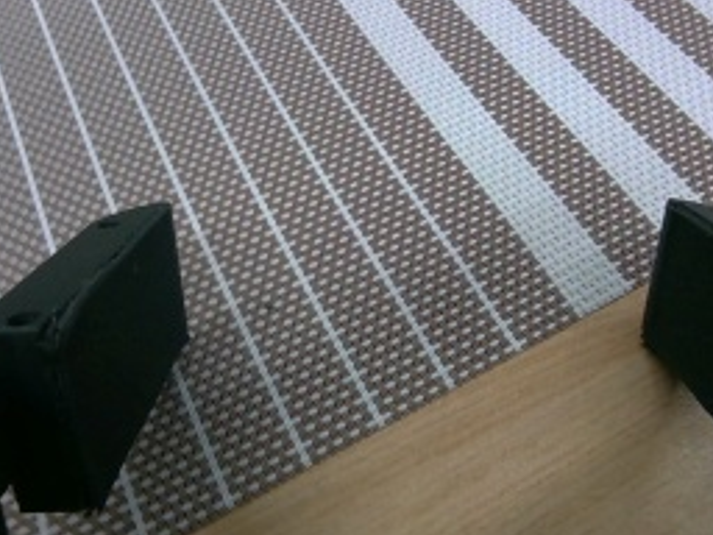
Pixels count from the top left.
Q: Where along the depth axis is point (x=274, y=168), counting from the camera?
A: 12.0 centimetres
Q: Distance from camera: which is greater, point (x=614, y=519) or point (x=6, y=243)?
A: point (x=6, y=243)
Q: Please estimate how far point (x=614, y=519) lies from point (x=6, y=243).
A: 11.6 centimetres
